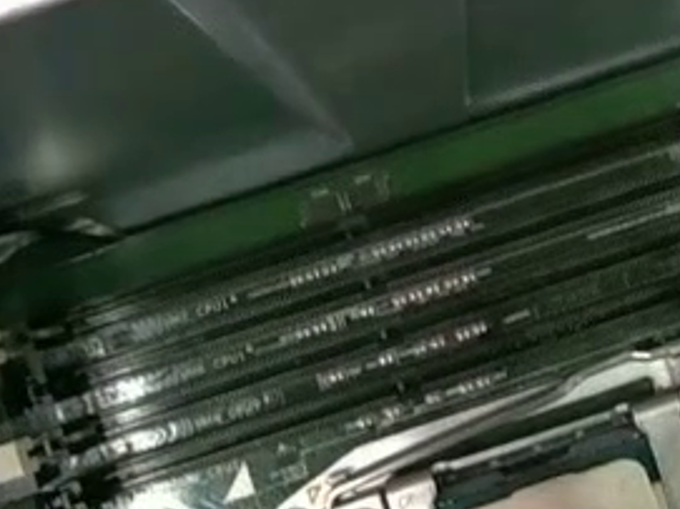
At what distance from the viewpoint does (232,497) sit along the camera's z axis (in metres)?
0.201

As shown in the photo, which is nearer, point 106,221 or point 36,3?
point 36,3

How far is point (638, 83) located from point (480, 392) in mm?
68

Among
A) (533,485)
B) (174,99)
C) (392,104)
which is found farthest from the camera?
(533,485)

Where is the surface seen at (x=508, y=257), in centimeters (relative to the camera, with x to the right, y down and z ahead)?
(3.3, 0.0, 19.3)

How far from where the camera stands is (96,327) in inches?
7.97

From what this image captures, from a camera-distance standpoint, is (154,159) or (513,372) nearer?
(154,159)

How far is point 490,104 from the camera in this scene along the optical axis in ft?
0.610

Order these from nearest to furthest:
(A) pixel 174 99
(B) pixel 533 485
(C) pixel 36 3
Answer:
(C) pixel 36 3
(A) pixel 174 99
(B) pixel 533 485

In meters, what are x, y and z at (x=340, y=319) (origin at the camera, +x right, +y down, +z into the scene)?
(0.001, 0.013, 0.197)

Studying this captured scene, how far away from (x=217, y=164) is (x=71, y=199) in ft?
0.082

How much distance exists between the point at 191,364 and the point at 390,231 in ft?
0.151

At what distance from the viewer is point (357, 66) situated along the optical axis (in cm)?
13.1

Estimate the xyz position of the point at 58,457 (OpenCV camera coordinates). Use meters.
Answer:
(-0.050, 0.037, 0.193)

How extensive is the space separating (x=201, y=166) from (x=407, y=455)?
6.7 cm

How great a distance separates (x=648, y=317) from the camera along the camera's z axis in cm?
18.9

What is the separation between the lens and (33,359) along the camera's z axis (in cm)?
19.4

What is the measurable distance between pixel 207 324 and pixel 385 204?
4.2 cm

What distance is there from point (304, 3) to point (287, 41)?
13mm

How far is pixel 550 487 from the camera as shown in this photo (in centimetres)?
18.5

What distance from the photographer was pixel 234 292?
200mm

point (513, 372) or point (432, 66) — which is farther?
point (513, 372)

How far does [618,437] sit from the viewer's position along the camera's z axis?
186 mm
